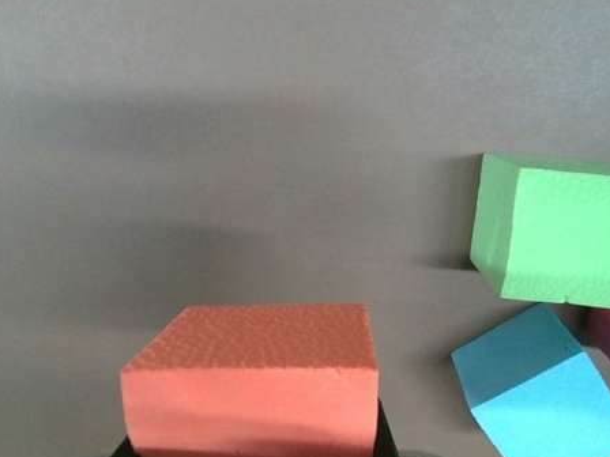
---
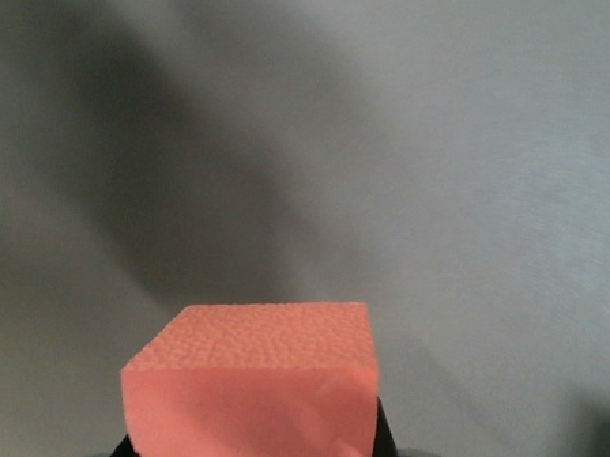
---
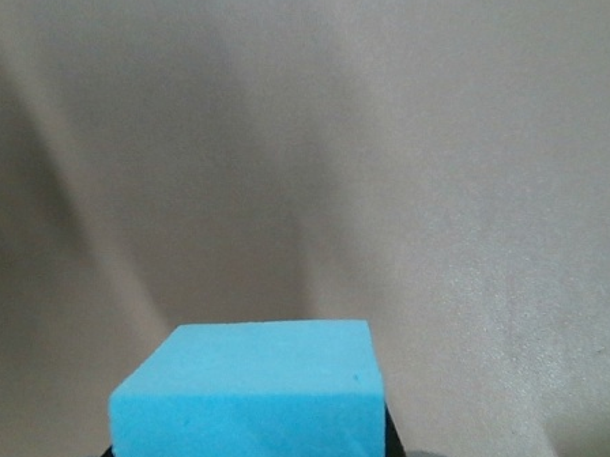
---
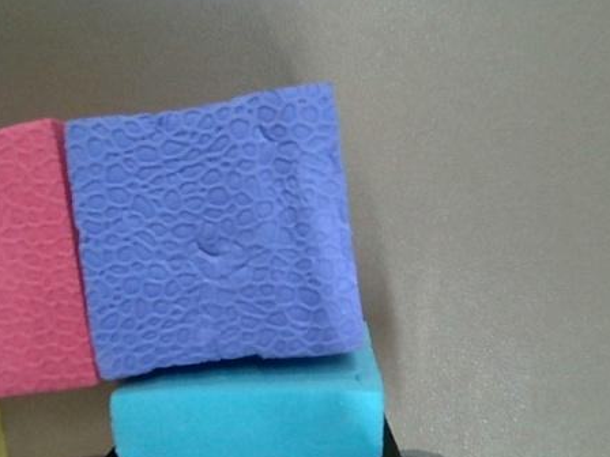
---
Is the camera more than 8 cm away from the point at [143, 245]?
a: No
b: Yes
b
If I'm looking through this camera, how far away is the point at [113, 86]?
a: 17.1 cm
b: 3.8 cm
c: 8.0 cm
a
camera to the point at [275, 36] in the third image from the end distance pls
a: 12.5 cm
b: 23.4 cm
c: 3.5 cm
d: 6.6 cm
b
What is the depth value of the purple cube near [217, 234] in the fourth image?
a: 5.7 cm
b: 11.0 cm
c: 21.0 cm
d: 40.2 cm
b
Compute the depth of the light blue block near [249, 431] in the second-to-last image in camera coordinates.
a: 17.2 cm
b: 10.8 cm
b
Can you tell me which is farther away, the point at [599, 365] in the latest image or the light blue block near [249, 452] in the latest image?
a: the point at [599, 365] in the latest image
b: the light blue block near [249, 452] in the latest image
a
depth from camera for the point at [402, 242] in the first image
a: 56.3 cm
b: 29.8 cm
b
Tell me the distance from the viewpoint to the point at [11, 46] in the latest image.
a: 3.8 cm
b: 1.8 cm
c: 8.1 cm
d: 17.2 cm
d
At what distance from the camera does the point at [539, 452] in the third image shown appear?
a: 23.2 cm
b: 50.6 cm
a
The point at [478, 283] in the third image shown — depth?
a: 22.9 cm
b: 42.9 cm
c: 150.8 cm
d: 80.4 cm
a
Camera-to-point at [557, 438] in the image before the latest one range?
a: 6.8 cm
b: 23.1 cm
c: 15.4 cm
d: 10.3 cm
b
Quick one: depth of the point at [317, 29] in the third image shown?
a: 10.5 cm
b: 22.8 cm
b
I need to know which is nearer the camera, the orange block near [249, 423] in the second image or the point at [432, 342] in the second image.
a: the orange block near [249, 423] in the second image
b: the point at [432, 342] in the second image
a
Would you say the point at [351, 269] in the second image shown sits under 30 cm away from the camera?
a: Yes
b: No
a
